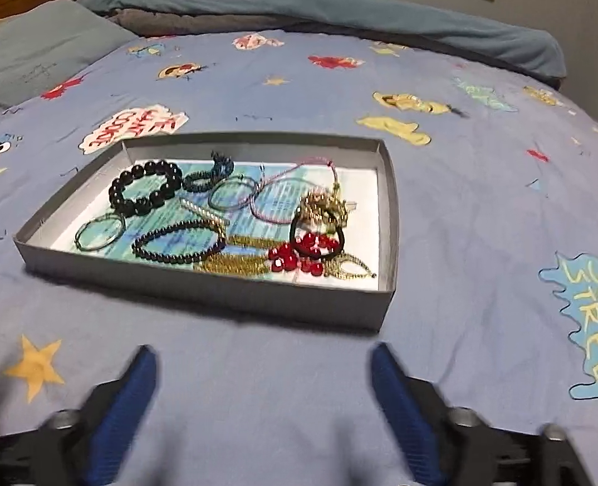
Say the depth of pixel <123, 241>. Measure in metres.

0.259m

Estimate the true distance between pixel <297, 68> and pixel <347, 366>. Measure in metres.

0.637m

Estimate the distance from the camera to pixel <442, 150>. Measure in metres.

0.379m

distance from camera to pixel <536, 217> (metres)?

0.288m

Could you estimate how much farther pixel <297, 68> is from the camera than pixel <347, 366> (metres)?

0.472m

